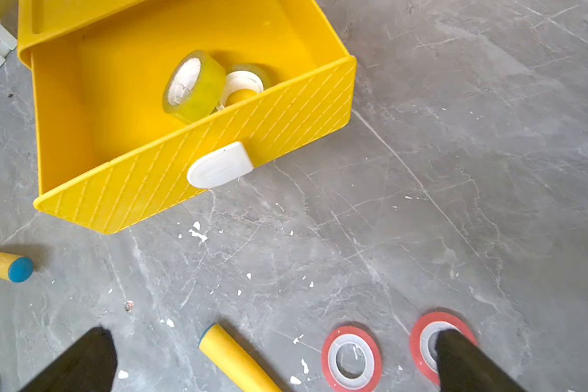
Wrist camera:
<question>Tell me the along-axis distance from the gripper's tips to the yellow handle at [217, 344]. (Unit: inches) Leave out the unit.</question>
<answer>5.3</answer>
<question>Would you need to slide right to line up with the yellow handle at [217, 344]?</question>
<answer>no</answer>
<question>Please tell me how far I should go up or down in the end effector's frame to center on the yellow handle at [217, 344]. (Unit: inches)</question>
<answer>7.4 down</answer>
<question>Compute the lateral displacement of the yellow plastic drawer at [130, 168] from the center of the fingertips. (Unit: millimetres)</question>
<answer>73 left</answer>
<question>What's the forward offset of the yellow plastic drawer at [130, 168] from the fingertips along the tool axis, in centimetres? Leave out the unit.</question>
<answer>9.4</answer>
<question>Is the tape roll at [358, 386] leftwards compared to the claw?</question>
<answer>no</answer>
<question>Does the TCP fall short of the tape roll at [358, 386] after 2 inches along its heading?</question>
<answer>yes</answer>
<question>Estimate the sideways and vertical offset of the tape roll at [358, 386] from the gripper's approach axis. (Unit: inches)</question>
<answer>3.0 right; 8.1 down</answer>
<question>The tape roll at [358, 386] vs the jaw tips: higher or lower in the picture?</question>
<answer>lower</answer>
